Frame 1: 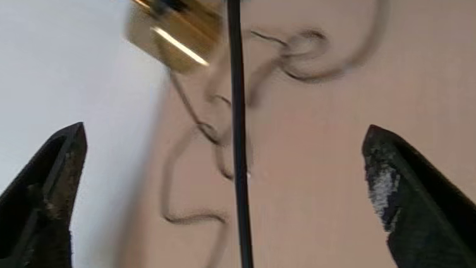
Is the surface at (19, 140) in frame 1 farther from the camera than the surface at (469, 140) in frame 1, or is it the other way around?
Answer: The surface at (19, 140) in frame 1.
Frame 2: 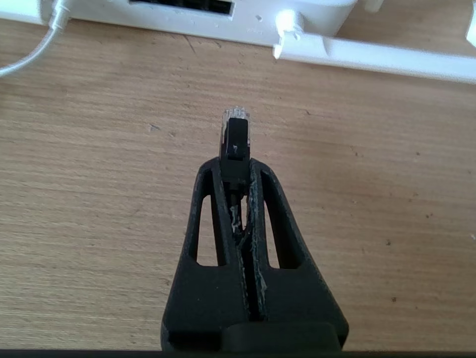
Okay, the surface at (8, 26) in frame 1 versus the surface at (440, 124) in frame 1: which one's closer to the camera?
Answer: The surface at (440, 124) in frame 1.
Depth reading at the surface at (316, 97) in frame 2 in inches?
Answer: 7 inches.
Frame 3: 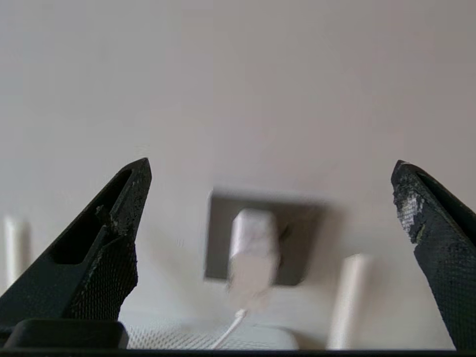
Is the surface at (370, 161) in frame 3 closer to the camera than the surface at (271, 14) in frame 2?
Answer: No.
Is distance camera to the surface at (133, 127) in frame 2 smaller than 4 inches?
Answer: No.
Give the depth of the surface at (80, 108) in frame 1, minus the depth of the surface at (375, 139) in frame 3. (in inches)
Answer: 14 inches.
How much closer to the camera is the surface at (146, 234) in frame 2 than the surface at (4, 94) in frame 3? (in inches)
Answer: 3 inches.
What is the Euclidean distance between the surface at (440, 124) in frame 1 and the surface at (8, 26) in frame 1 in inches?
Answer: 20 inches.
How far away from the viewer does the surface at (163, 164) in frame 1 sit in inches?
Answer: 24 inches.
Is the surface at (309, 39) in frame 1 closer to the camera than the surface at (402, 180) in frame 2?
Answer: No.
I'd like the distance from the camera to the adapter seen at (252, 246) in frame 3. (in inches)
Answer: 8 inches.
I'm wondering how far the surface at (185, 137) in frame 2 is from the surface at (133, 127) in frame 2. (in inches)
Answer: 1 inch.
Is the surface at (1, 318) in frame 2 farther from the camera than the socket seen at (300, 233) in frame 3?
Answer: No.
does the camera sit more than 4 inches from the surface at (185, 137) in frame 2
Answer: Yes.
